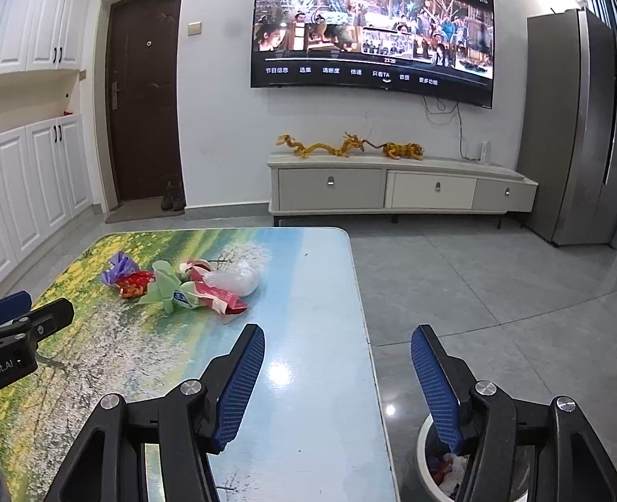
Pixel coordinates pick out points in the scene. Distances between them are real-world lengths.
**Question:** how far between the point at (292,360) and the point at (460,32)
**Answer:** 79.7 inches

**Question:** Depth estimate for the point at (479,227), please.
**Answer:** 68.6 inches

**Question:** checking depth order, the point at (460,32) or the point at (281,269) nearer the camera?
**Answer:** The point at (281,269)

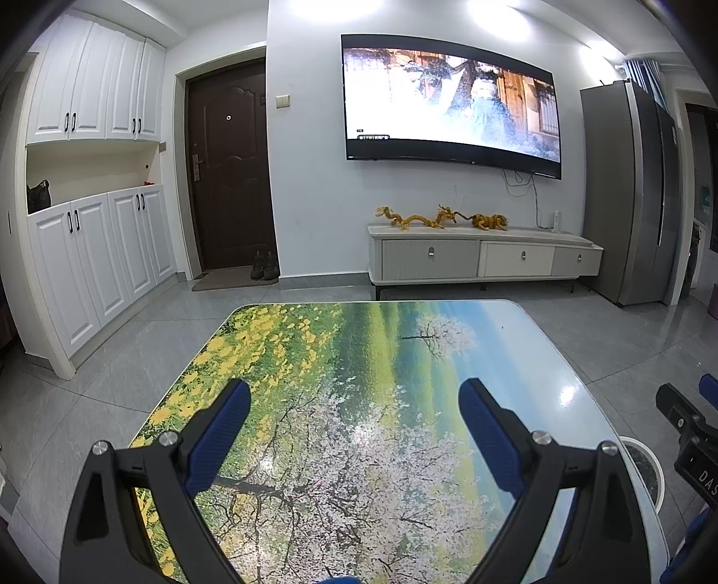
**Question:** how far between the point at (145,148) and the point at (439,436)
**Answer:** 108.3 inches

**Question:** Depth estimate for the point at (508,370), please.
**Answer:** 12.9 inches

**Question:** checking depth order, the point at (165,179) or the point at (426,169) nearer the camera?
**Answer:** The point at (426,169)

